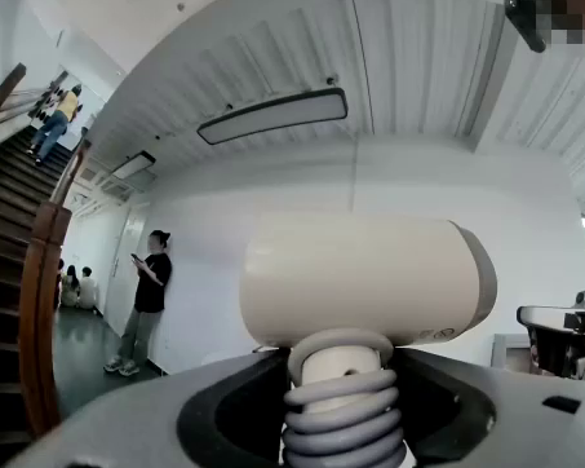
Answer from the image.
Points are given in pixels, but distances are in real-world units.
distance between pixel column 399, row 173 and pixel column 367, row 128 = 55.0 centimeters
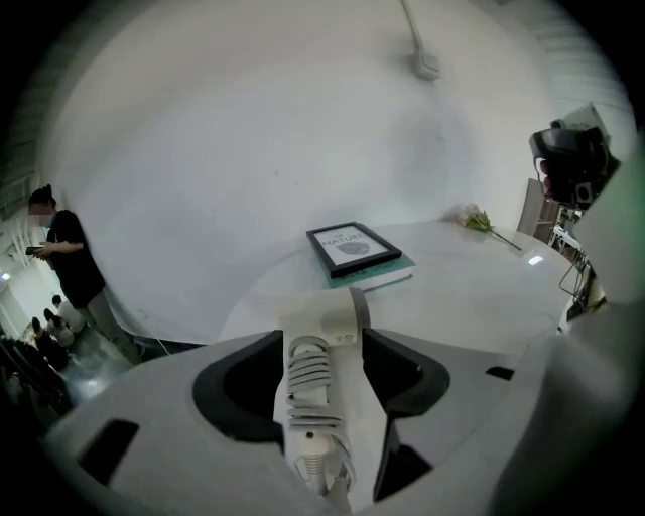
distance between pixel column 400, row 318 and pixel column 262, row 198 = 48.9 centimeters
